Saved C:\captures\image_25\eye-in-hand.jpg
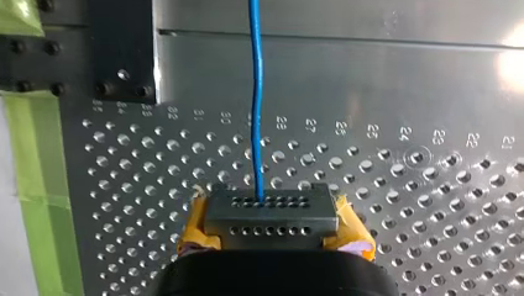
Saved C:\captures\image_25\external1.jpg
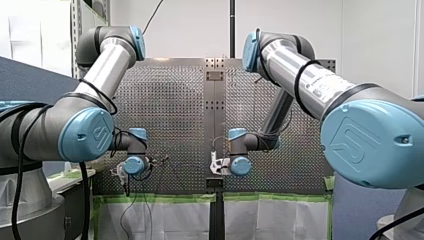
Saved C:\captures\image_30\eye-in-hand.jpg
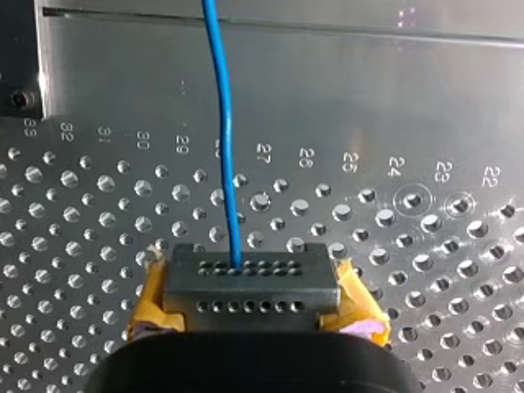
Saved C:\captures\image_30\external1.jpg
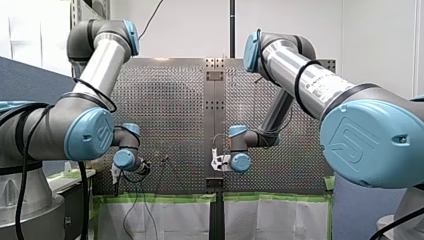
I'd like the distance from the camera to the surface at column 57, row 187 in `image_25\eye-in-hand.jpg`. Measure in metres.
about 0.311 m

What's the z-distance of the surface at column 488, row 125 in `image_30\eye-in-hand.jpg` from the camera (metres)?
about 0.213 m

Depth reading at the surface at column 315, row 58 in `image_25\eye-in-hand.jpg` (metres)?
about 0.235 m

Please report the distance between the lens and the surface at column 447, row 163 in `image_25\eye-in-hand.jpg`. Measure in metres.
about 0.238 m

